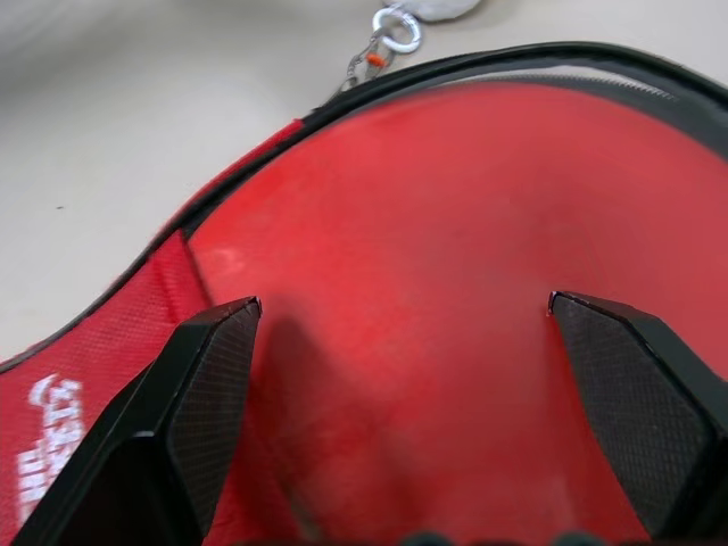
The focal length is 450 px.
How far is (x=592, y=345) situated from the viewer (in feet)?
0.277

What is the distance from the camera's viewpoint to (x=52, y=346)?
0.116 m

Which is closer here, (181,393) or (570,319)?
(181,393)

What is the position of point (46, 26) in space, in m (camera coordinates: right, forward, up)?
(-0.157, 0.224, 0.124)

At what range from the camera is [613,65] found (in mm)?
142

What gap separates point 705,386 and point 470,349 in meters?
0.045

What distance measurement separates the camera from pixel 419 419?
3.87 inches

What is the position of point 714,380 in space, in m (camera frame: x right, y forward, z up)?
(0.050, 0.063, -0.015)

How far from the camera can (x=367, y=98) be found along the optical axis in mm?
145

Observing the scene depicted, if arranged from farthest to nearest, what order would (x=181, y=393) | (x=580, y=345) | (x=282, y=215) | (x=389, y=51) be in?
1. (x=389, y=51)
2. (x=282, y=215)
3. (x=580, y=345)
4. (x=181, y=393)

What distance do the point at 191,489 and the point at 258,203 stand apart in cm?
8.0

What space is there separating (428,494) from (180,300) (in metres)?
0.074

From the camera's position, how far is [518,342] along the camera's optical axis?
0.325ft

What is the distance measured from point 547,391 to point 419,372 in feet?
0.092

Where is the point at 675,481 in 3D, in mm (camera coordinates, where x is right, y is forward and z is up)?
(45, 63, -30)

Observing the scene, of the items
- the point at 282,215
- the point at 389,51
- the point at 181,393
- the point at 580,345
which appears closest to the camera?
the point at 181,393

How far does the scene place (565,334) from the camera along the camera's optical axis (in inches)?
3.69

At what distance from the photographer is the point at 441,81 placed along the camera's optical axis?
14.9cm

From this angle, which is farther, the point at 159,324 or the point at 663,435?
the point at 159,324

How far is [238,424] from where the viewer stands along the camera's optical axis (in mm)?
83

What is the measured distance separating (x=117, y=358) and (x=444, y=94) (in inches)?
4.54

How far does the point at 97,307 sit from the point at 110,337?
0.62 inches

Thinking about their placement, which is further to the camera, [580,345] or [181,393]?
[580,345]
